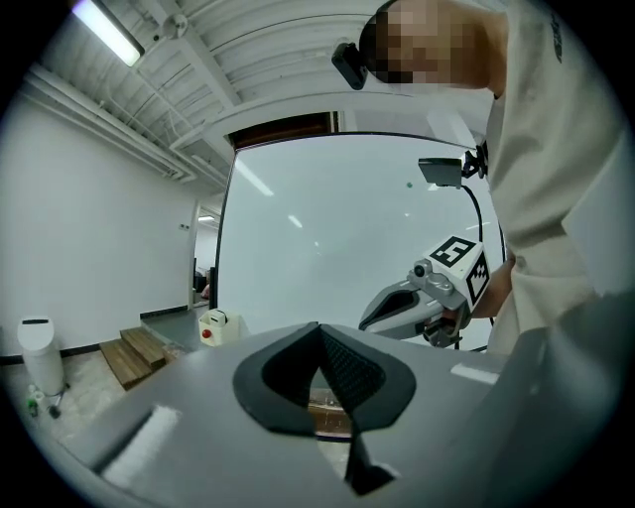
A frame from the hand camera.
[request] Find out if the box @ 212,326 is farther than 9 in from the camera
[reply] yes
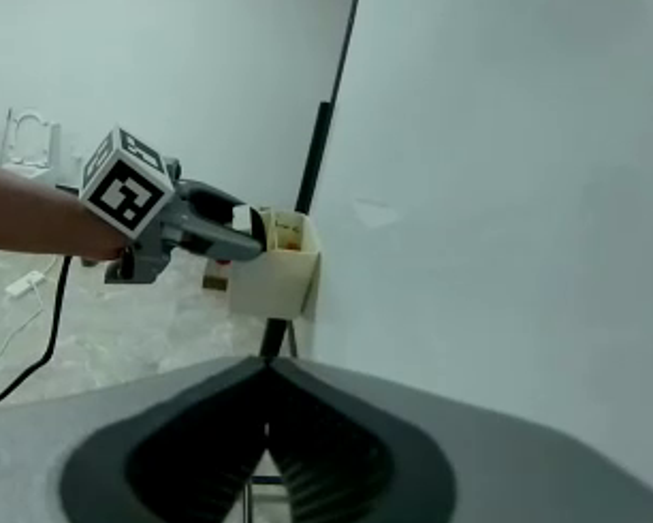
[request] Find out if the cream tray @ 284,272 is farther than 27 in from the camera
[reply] no
